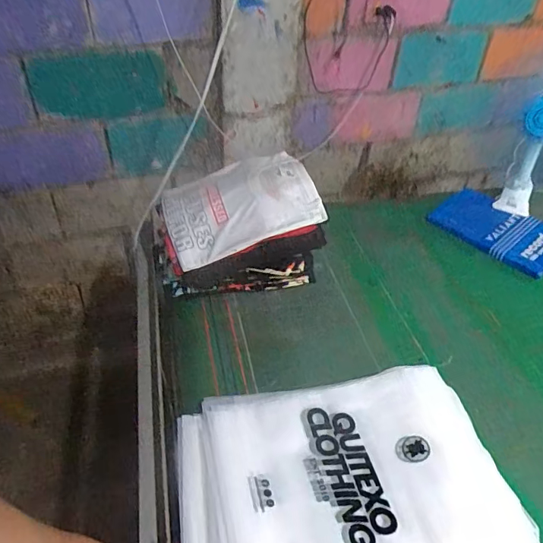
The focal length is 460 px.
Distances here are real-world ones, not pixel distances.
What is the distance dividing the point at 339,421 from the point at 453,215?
0.689 meters

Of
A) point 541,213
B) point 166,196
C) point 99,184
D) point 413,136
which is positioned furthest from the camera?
point 413,136

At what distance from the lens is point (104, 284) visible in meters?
1.843

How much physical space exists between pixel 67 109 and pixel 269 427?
1.365 m

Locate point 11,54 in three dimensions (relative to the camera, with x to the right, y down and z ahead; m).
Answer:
(-0.706, -0.589, 1.252)

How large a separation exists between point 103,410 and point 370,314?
1399 mm

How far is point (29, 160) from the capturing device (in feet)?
4.858

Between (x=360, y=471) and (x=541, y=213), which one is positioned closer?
(x=360, y=471)

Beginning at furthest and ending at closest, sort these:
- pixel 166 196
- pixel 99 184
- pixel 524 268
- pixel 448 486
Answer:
pixel 99 184 → pixel 524 268 → pixel 166 196 → pixel 448 486

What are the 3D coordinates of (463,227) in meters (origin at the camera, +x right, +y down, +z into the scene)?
(0.472, -0.108, 1.127)

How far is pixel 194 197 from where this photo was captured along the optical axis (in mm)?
865

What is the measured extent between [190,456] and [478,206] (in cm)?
93.0

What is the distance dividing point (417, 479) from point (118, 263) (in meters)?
1.458

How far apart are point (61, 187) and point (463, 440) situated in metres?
1.507

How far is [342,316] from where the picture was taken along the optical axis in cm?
90.5

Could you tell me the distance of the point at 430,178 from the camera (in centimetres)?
227.3

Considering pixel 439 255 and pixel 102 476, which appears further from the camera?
pixel 102 476

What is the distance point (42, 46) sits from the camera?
139.9 centimetres

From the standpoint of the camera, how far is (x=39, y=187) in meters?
1.599

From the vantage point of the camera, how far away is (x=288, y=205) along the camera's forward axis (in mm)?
841

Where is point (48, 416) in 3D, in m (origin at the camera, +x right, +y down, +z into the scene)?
(-0.912, 0.595, 1.895)

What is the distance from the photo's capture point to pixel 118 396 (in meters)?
1.886

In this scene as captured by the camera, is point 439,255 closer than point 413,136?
Yes
